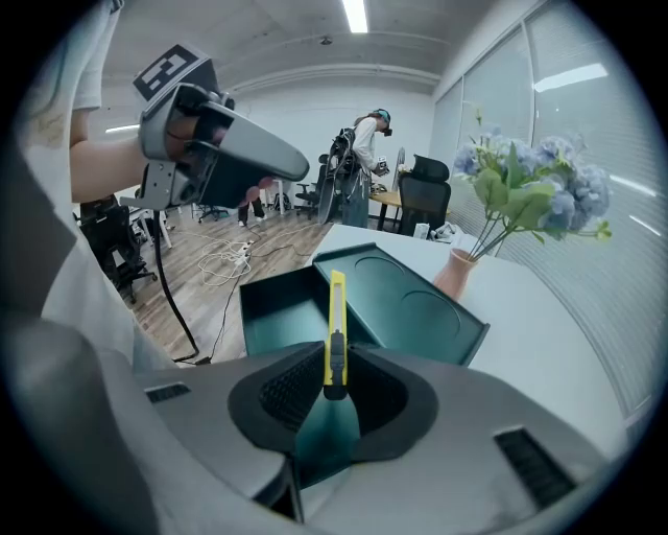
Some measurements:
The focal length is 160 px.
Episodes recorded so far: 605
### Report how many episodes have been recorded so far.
605 episodes

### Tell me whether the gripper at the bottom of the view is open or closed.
Closed on an object

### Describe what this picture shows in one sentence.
A gripper holds a yellow utility knife near a green box on a white table, with a vase of blue flowers to the right and a person standing in the office-like room behind.

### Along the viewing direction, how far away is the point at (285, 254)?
~1.91 meters.

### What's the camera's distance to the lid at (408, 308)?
~0.19 meters.

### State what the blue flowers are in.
The blue flowers are in a pinkish vase.

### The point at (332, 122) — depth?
~2.42 meters.

